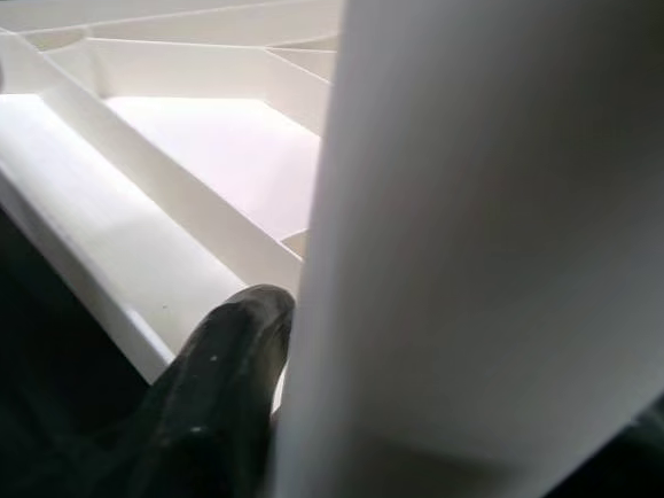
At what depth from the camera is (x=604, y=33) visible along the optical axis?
0.063 m

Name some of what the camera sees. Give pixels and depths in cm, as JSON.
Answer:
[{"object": "leg", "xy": [486, 244], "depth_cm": 7.7}]

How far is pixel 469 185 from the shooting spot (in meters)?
0.073

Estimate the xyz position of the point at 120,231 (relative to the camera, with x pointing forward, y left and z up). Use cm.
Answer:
(16.5, 7.5, 0.6)

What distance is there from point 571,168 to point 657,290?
33 millimetres

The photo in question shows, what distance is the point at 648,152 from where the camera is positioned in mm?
75

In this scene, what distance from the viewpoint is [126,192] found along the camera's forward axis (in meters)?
0.179

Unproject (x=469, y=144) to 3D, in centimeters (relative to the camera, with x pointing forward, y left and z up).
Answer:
(6.8, -2.0, 1.5)

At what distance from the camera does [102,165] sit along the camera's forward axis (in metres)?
0.189

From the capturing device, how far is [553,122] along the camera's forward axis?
75 mm

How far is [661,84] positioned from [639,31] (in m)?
0.011

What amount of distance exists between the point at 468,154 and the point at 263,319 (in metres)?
0.042

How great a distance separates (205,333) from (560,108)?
0.068 metres

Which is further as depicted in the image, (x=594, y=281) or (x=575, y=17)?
(x=594, y=281)

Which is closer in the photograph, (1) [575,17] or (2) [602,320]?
(1) [575,17]

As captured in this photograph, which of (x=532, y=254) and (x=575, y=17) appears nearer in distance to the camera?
(x=575, y=17)

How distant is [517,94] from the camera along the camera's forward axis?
0.072 meters

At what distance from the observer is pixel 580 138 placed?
0.247 ft
